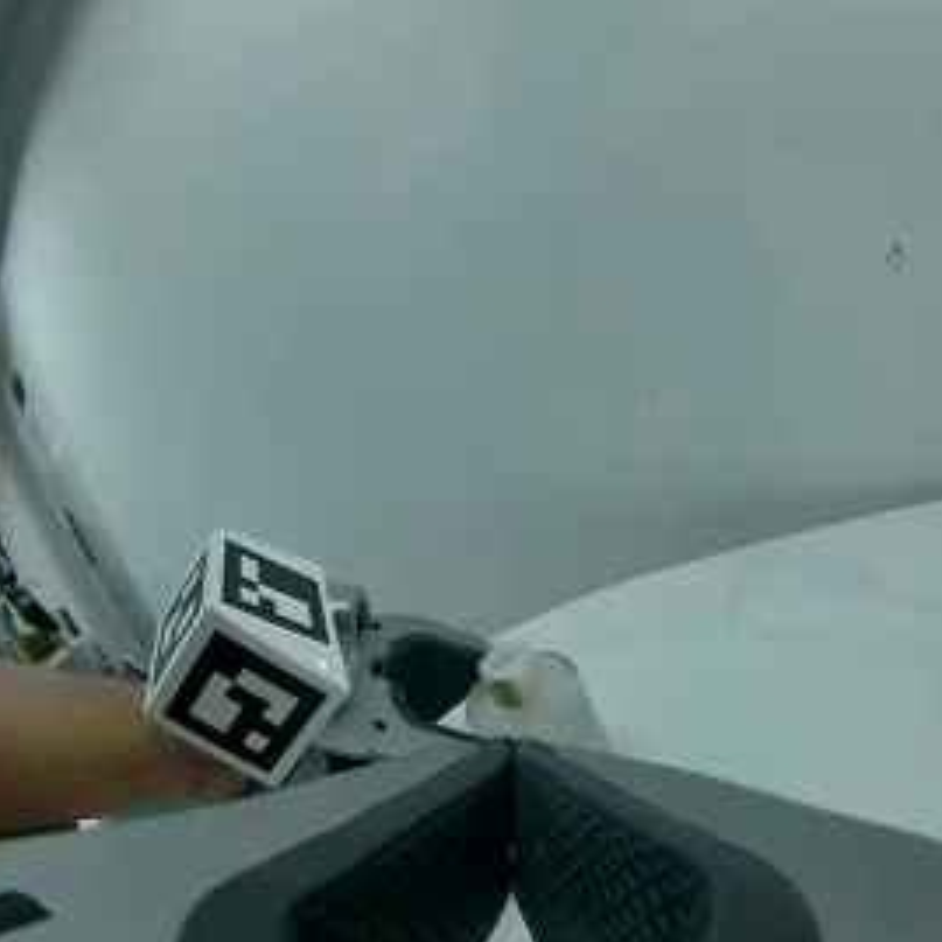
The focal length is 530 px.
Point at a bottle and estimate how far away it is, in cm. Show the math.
Location: (534, 691)
Endpoints: (476, 687), (587, 699)
Size in pixels = √((587 - 476)² + (699 - 687)²) = 112 px
Physical size ≈ 6.1 cm
Depth = focal length · physical size / size in pixels = 530 · 6.1 / 112 = 28.9 cm
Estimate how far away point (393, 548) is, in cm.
82.3
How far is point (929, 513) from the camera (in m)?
0.39
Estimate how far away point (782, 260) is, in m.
0.40
